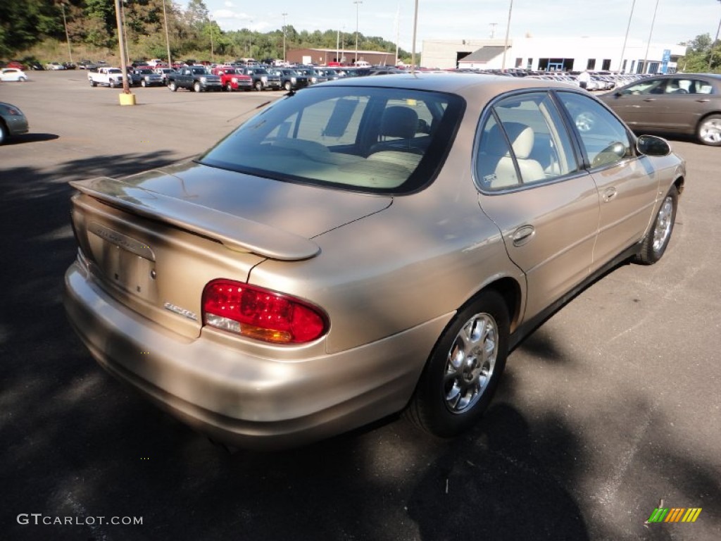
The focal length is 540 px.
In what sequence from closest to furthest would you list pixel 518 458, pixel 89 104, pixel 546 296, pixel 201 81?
1. pixel 518 458
2. pixel 546 296
3. pixel 89 104
4. pixel 201 81

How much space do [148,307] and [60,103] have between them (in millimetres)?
25521

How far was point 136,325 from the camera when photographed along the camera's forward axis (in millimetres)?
2170

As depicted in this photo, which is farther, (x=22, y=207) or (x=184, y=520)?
(x=22, y=207)

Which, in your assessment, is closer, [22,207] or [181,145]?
[22,207]

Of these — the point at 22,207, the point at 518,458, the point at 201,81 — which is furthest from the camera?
the point at 201,81

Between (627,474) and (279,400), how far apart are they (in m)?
1.66

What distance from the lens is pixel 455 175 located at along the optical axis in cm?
245

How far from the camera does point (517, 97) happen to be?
9.91ft

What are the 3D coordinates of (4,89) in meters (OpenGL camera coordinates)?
(-22.38, 11.35, -34.00)

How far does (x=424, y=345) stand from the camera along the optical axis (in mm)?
2205

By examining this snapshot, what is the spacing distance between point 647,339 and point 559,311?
0.64 meters

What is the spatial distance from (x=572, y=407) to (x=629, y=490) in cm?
61

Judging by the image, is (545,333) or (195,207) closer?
(195,207)

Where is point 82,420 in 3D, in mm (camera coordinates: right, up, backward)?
(-1390, -753, -2707)

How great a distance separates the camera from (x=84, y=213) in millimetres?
2477

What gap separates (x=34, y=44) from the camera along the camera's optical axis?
1617 centimetres

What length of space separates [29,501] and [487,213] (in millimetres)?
2296

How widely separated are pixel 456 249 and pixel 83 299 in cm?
169

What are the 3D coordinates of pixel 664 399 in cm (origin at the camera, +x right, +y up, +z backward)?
(168, -71, -299)

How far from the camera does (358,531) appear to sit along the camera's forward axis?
209 centimetres

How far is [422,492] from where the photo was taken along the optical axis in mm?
2293

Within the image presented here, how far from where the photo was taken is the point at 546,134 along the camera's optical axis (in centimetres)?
322
